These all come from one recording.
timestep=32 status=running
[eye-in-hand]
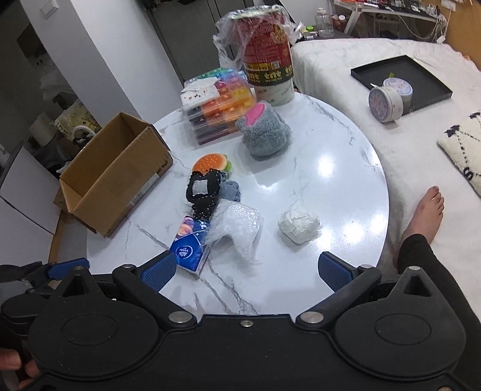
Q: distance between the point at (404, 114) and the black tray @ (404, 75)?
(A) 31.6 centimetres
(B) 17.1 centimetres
(A)
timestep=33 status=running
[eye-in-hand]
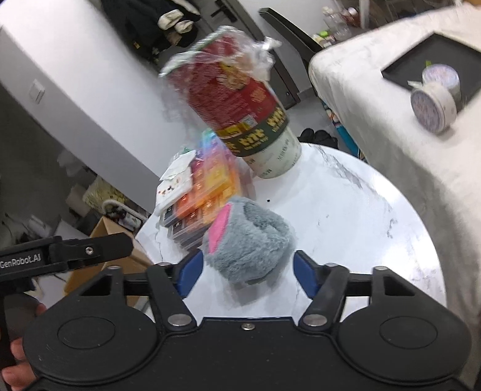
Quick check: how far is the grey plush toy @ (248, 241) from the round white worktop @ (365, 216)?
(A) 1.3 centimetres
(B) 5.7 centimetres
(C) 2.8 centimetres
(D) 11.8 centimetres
(D)
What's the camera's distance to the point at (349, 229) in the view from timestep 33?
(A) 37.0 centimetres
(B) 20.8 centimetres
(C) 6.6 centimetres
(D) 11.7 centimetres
(B)
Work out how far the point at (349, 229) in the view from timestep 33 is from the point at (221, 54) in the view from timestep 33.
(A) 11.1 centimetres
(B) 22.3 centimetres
(B)
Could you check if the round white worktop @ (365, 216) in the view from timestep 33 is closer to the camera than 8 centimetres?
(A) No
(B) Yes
(A)
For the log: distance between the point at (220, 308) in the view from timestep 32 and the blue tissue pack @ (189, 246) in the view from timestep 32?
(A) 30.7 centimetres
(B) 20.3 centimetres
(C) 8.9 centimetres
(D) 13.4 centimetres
(C)
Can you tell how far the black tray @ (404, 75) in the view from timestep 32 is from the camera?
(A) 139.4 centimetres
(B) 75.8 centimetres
(B)
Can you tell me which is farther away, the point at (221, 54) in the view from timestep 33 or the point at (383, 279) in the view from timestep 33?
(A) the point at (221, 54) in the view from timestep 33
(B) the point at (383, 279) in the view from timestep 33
(A)
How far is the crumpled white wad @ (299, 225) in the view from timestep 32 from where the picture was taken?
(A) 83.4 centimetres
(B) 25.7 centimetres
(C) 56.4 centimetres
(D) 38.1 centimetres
(B)
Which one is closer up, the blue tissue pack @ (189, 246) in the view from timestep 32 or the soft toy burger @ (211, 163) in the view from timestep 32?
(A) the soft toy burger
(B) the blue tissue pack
(B)
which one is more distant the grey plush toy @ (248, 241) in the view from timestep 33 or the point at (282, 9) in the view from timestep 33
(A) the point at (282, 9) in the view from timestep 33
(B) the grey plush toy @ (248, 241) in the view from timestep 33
(A)
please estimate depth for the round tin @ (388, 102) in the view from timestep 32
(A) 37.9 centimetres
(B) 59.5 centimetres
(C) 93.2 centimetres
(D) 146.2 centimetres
(B)
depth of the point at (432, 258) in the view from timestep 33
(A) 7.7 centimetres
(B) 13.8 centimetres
(B)
